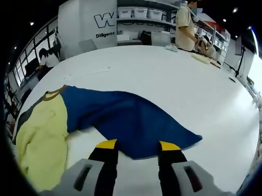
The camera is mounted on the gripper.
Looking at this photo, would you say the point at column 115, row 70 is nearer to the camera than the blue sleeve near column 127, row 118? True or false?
False
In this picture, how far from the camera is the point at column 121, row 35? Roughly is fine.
1.39 meters
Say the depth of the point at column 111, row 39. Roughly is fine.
1.82 meters
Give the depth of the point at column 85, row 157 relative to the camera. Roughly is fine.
0.10 meters
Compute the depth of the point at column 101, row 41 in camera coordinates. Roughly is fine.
1.80 meters
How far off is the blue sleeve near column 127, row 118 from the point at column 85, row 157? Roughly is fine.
0.11 meters
